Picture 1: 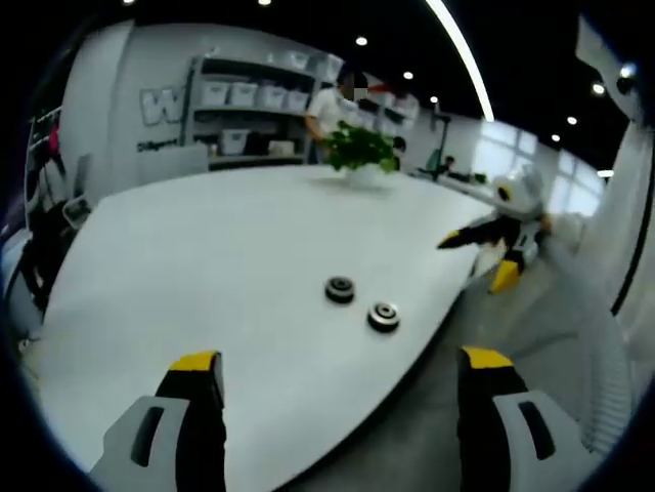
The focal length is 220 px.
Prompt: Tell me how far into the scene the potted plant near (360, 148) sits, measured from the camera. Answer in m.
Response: 0.84 metres

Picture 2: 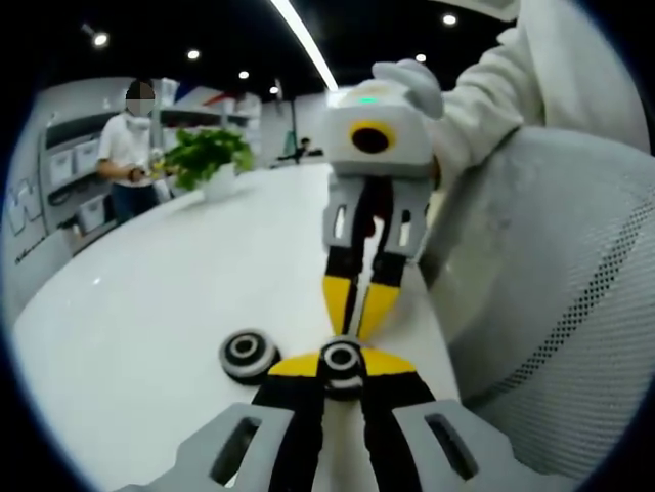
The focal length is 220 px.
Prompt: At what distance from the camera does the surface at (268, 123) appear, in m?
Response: 4.37 metres

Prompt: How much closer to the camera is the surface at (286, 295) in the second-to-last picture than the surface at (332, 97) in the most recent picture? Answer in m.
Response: 3.93 metres

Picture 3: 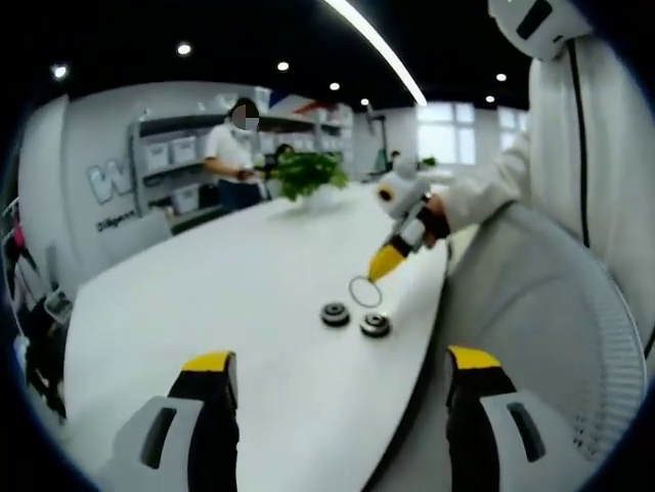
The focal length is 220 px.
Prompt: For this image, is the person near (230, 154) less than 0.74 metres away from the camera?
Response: no

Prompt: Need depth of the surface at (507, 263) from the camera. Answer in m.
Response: 0.21 metres

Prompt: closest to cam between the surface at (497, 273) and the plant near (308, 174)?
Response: the surface at (497, 273)

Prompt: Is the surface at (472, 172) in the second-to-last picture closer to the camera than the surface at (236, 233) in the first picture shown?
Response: yes

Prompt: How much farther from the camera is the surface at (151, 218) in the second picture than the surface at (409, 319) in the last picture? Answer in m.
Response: 0.33 metres

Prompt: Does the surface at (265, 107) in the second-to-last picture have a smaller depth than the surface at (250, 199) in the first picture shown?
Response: no

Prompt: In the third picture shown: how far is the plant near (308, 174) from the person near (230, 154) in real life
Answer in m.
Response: 0.91 metres

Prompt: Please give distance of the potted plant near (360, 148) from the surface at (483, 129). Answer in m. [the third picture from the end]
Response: 4.90 metres

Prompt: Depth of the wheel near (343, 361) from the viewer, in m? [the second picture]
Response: 0.13 metres

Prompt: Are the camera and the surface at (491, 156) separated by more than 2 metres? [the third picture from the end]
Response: yes

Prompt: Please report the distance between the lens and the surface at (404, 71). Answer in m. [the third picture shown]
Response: 2.54 metres

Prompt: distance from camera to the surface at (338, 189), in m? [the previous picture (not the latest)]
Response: 0.17 metres

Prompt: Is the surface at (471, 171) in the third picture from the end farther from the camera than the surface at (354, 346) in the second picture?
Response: yes

